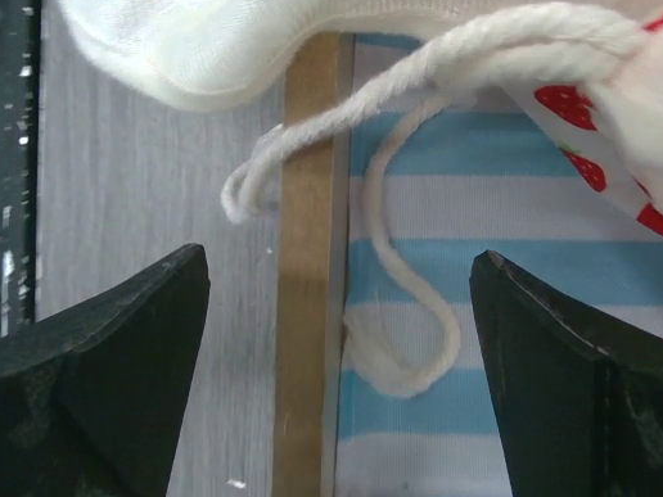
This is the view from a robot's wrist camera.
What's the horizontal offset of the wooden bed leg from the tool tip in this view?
Left by 0.003 meters
